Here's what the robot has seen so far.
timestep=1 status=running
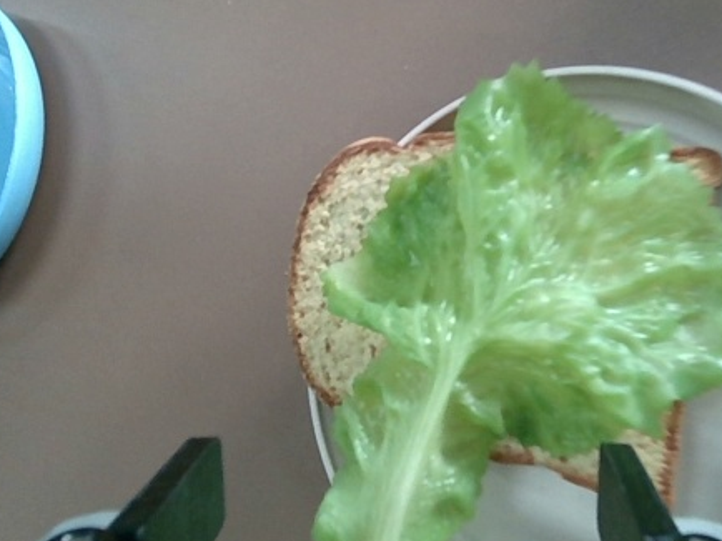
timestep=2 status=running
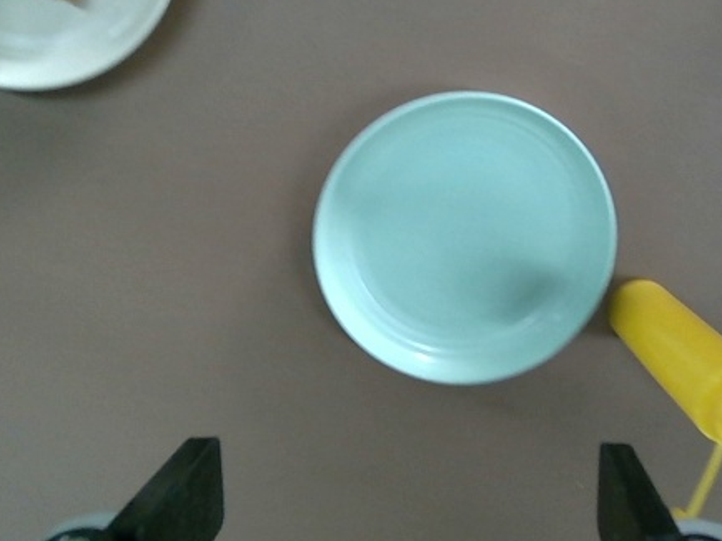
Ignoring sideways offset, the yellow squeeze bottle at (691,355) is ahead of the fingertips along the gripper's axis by 201 mm.
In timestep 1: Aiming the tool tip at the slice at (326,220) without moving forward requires 35 mm left and 53 mm up.
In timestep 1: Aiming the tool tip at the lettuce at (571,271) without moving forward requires 45 mm right and 41 mm up.
